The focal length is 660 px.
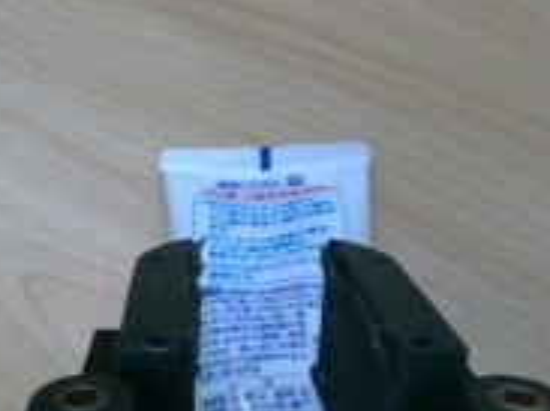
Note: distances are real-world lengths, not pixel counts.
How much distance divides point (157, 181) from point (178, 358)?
127 millimetres

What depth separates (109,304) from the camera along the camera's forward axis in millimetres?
179

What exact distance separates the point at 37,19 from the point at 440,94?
0.136m

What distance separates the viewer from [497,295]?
18.6 centimetres

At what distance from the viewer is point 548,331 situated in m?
0.182

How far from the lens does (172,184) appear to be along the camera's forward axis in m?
0.189

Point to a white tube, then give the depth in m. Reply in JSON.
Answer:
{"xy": [262, 214], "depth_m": 0.184}

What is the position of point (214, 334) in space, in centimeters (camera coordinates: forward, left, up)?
(15.3, 1.4, -3.1)

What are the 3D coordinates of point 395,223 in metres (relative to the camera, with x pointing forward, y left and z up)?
(0.194, -0.034, -0.006)

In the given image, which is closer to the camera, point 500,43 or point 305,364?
point 305,364

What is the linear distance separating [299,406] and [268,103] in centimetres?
10.3

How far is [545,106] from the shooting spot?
0.700 ft

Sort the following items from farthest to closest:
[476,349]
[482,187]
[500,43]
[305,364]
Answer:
[500,43], [482,187], [476,349], [305,364]

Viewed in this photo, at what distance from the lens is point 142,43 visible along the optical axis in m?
0.219

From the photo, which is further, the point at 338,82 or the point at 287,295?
the point at 338,82

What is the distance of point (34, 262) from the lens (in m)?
0.184

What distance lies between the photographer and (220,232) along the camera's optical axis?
0.176 m
